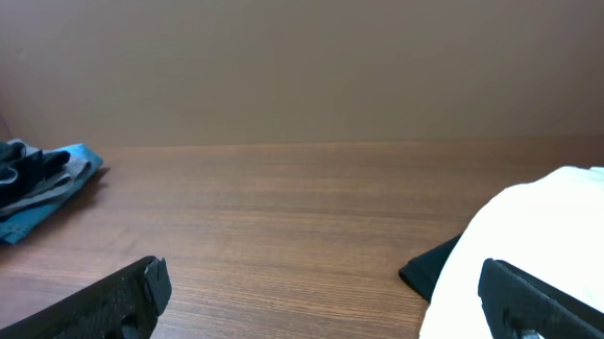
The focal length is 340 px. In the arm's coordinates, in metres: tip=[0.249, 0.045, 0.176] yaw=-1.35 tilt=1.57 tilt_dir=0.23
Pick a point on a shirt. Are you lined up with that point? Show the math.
Shirt: at (557, 223)
Spot straight below the gripper: below the picture
Error right in the picture: about 0.219 m
Error up in the picture: about 0.213 m
Picture right, in the arm's axes = (cos(yaw), sin(yaw)) = (cos(-1.35), sin(-1.35)) = (0.219, -0.976)
Picture up, in the arm's axes = (-sin(yaw), cos(yaw)) = (0.976, 0.219)
Move = error right * picture right + error up * picture up = 0.219 * (0.219, -0.976) + 0.213 * (0.976, 0.219) = (0.256, -0.167) m
New position = tip + move = (0.249, 0.045) + (0.256, -0.167) = (0.505, -0.122) m
Length of the move = sqrt(0.256^2 + (-0.167)^2) = 0.306 m
Lined up (within 0.02 m)? 0.306 >= 0.02, so no
